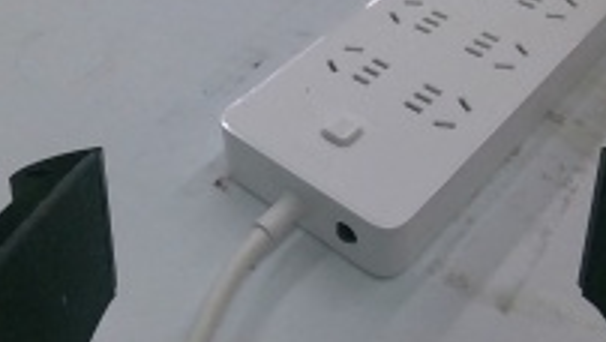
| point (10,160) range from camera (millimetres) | 283 |
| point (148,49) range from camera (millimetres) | 330 |
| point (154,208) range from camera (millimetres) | 261 |
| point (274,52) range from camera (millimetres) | 322 |
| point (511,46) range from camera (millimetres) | 269 |
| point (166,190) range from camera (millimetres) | 267 |
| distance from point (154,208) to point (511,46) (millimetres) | 160 |
